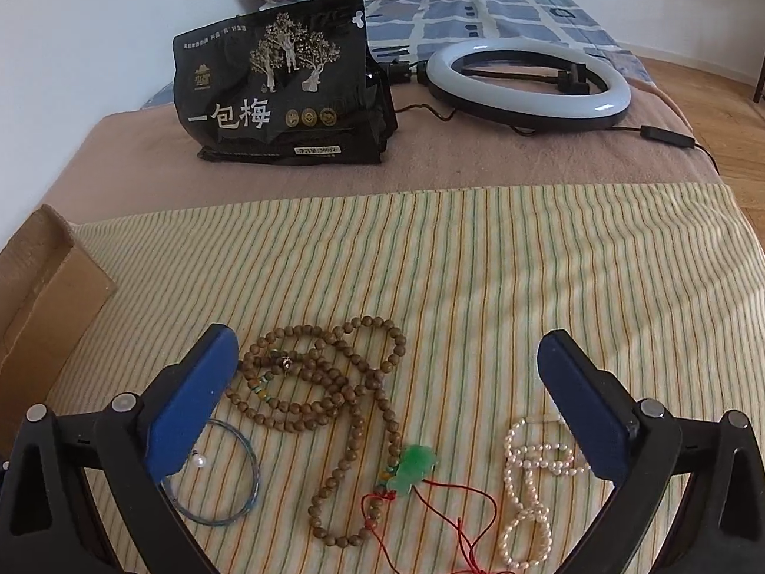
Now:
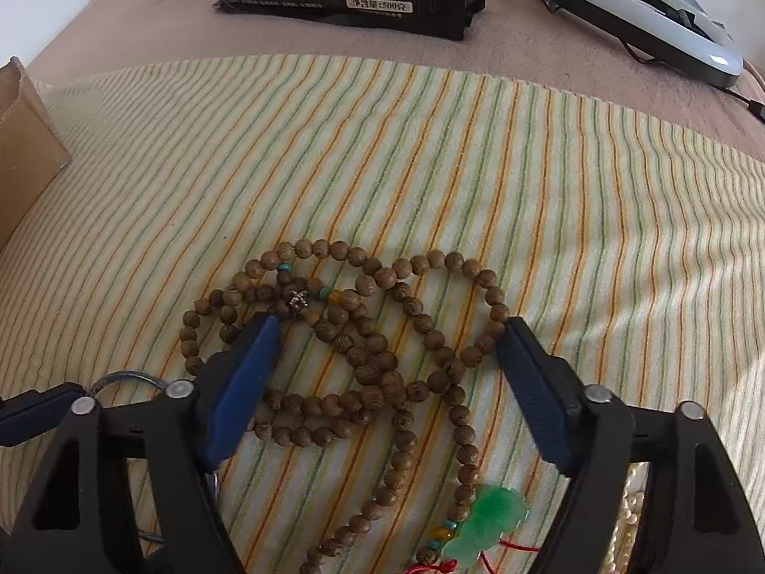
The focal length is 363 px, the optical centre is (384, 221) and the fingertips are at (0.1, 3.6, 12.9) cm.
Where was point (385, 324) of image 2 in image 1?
[339, 363]
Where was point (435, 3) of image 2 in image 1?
[355, 141]
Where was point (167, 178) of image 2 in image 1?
[198, 296]
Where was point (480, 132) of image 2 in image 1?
[389, 237]
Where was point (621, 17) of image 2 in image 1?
[504, 108]
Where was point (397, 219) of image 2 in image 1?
[340, 303]
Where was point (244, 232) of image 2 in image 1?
[254, 324]
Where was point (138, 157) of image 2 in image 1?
[173, 283]
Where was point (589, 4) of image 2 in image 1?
[477, 104]
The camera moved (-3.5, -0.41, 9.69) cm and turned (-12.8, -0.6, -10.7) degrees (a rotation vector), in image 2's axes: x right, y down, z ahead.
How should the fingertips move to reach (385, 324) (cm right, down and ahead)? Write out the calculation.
Same point in image 1: (339, 363)
Lens distortion: too large to triangulate
Estimated depth ≈ 11.5 cm
Right of the camera = (x - centre x) · depth / focal length = (385 - 384) · 11.5 / 363 = 0.0 cm
Down from the camera = (y - centre y) · depth / focal length = (324 - 221) · 11.5 / 363 = 3.3 cm
From the fingertips = (right, down, depth) - fingertips = (0.0, 3.3, 11.5) - (0.1, 3.6, 12.9) = (-0.1, -0.3, -1.4) cm
Between the fingers? yes
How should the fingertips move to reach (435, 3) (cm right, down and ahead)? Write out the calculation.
Same point in image 1: (355, 141)
Lens distortion: too large to triangulate
Estimated depth ≈ 19.7 cm
Right of the camera ≈ 3.2 cm
Down from the camera ≈ -13.7 cm
From the fingertips = (right, down, depth) - fingertips = (3.2, -13.7, 19.7) - (0.1, 3.6, 12.9) = (3.1, -17.3, 6.8) cm
Between the fingers? no
